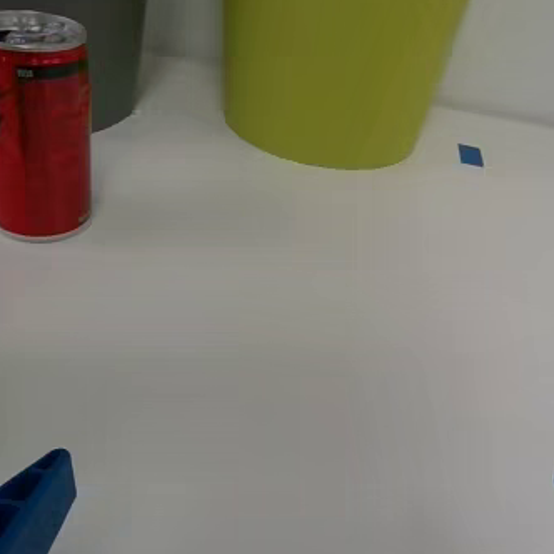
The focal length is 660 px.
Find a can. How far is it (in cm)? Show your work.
Position in the image: (30, 90)
Edge pixels: (24, 10), (42, 238)
Apparent span = sqrt((42 - 24)^2 + (238 - 10)^2) = 229 px
Actual span ≈ 11.2 cm
Depth = focal length * actual span / apparent span = 660 * 11.2 / 229 = 32.3 cm
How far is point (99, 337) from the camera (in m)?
0.293
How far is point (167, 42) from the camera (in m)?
0.593
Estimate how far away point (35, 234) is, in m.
0.338
